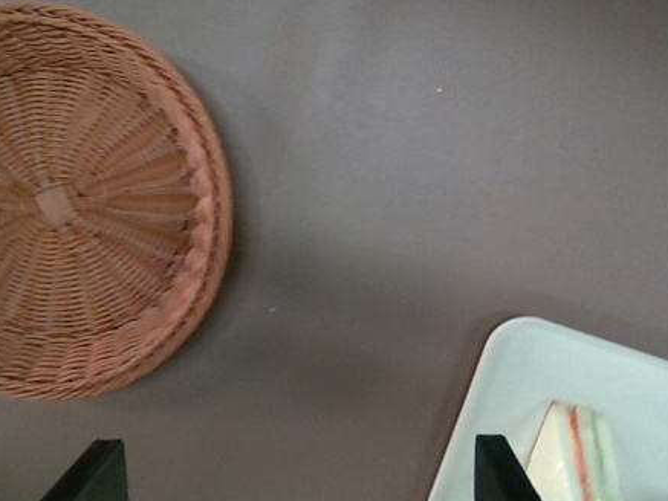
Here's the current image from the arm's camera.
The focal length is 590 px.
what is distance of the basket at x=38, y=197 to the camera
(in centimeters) 47.9
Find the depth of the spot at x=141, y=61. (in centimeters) 41.7
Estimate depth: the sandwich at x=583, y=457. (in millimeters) 490
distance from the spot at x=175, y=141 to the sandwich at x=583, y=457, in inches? 16.5
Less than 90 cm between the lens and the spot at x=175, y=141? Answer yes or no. yes
